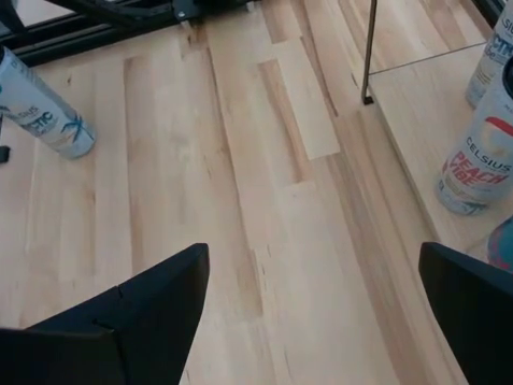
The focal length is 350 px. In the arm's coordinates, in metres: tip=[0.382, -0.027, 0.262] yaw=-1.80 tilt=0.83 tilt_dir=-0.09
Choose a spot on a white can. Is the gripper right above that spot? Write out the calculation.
White can: pixel (36, 108)
Where the gripper would land: (334, 333)
Error right in the image ≈ -0.323 m
Error up in the image ≈ 0.232 m
Image right, in the arm's axes = (cos(yaw), sin(yaw)) = (cos(-1.80), sin(-1.80)) = (-0.227, -0.974)
Image up, in the arm's axes = (-sin(yaw), cos(yaw)) = (0.974, -0.227)
Move = error right × image right + error up × image up = -0.323 × (-0.227, -0.974) + 0.232 × (0.974, -0.227) = (0.299, 0.262) m
Target = tip + move = (0.382, -0.027) + (0.299, 0.262) = (0.681, 0.235) m
Distance to move = √(0.299² + 0.262²) = 0.398 m
Lined up (within 0.02 m)? 0.398 ≥ 0.02, so no
